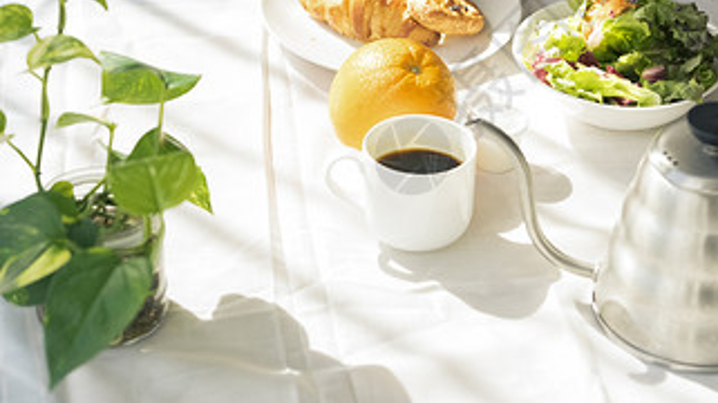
[request] would the glass vase @ (130, 249) be more than 0.04 meters across
Answer yes or no.
[reply] Yes
[request] What's the depth to the glass vase @ (130, 249)?
[reply] About 1.12 meters
